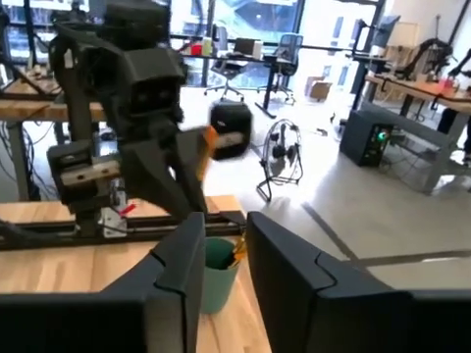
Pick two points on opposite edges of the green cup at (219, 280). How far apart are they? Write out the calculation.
Real size ≈ 13.3 cm
Endpoints: (217, 312), (223, 239)
Size in the image = √((223 - 217)² + (312 - 239)²) = 73 px
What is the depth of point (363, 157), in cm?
339.8
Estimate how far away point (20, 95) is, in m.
1.63
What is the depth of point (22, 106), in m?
1.54
